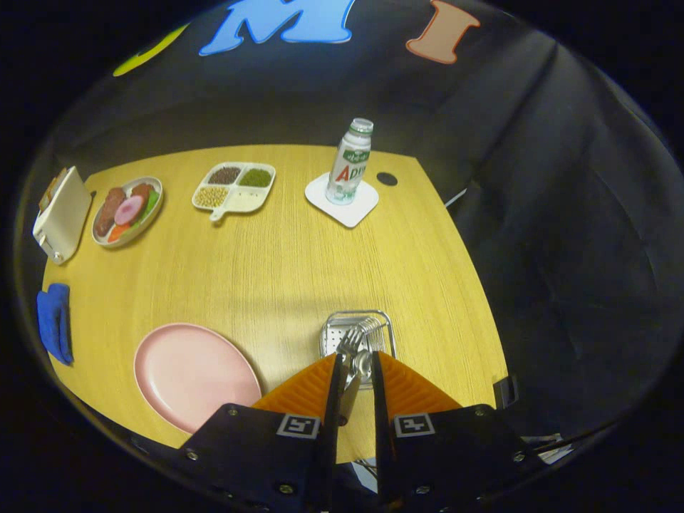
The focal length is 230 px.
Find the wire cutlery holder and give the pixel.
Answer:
[356, 334]

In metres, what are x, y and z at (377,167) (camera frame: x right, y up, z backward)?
(0.100, 0.300, -0.618)

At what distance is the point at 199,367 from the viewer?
0.228 meters

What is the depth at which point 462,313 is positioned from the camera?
39.2 centimetres

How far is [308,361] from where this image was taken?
0.285m

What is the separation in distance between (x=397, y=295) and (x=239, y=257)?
0.914ft

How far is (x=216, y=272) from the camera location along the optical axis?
0.330m

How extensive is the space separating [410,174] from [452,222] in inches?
8.85

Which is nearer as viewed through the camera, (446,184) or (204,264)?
(204,264)

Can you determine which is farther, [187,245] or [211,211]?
[211,211]

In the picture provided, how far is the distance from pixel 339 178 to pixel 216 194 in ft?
0.820

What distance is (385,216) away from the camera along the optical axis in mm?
498

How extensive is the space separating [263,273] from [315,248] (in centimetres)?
10.7

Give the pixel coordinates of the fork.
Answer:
[348, 363]

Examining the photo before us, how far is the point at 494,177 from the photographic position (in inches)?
22.55

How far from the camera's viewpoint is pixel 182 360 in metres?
0.224

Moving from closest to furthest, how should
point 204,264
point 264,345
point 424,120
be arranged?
1. point 264,345
2. point 204,264
3. point 424,120

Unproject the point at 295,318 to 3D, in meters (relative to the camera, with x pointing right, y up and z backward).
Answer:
(-0.070, -0.104, -0.322)

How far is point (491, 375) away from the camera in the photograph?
12.33 inches
